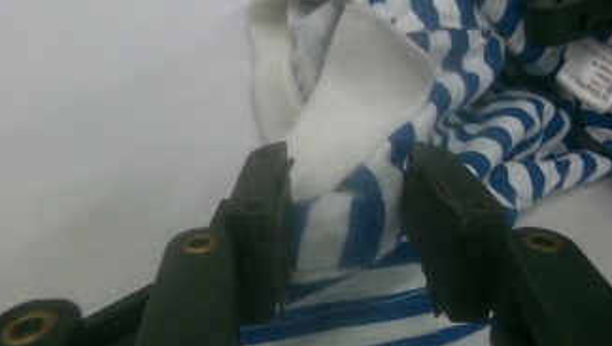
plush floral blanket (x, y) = Plush floral blanket not visible.
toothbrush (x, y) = Not in this picture.
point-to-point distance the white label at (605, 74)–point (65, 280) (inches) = 8.5
